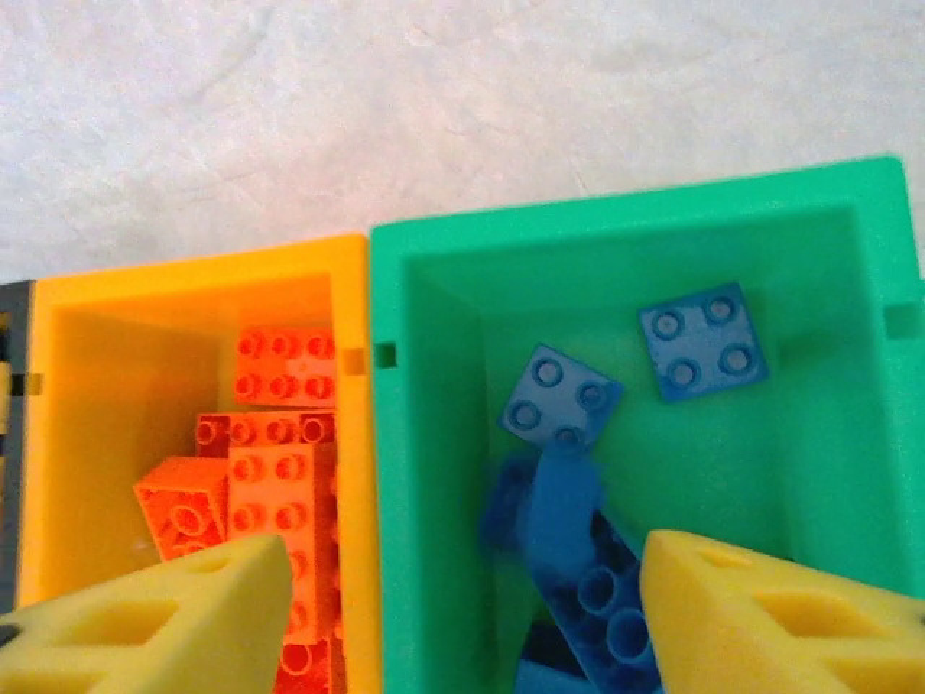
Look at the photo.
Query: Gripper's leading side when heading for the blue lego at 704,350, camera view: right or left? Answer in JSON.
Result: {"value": "right"}
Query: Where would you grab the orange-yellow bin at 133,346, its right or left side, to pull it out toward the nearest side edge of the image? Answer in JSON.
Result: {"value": "left"}
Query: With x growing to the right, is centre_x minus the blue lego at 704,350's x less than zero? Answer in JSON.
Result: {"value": "yes"}
